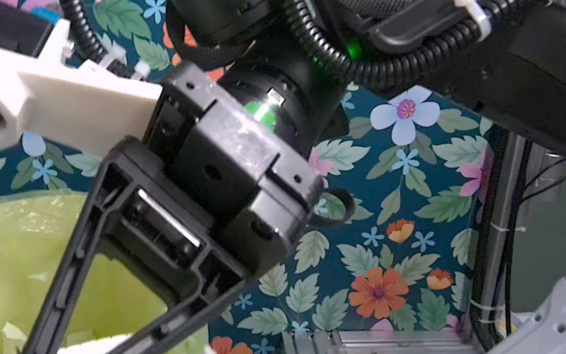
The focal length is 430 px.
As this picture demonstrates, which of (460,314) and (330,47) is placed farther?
(460,314)

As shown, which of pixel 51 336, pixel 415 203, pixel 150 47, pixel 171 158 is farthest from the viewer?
pixel 415 203

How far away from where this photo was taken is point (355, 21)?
0.620ft

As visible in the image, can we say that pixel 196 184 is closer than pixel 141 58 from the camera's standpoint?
Yes

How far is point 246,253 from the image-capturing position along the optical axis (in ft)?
0.467

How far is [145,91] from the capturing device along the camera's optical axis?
154mm

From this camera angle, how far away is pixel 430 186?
2.107 ft

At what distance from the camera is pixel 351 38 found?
19.1cm

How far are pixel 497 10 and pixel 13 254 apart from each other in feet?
1.398

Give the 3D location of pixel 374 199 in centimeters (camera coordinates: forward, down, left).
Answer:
(63.7, 2.8, -12.2)

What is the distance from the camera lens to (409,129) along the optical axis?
60.6 cm

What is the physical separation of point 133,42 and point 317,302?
44.9 cm

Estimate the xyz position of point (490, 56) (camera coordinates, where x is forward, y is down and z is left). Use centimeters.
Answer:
(20.1, -5.0, -8.8)

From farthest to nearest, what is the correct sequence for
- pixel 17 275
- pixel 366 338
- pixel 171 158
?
pixel 366 338 → pixel 17 275 → pixel 171 158

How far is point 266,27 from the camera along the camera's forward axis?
19.3 centimetres

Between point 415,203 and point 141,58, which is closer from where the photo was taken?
point 141,58

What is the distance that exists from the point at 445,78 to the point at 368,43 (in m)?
0.040

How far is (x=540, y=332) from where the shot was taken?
1.049 ft

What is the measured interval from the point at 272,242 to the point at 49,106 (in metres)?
0.103

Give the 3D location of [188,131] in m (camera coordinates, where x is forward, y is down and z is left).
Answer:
(0.140, -0.014, 0.032)

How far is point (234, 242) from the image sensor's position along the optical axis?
0.141 metres

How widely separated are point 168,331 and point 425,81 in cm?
14.5

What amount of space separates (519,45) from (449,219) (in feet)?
1.615
